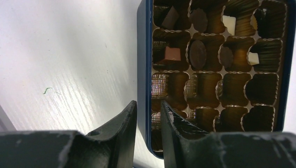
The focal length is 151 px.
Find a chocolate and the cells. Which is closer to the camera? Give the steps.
Chocolate: at (172, 54), depth ≈ 16.9 cm
Cells: at (259, 92), depth ≈ 19.9 cm
Comparison: 16.9 < 19.9
Closer: chocolate
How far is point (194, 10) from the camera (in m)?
0.18
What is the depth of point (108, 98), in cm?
19.2
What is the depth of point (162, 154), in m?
0.16
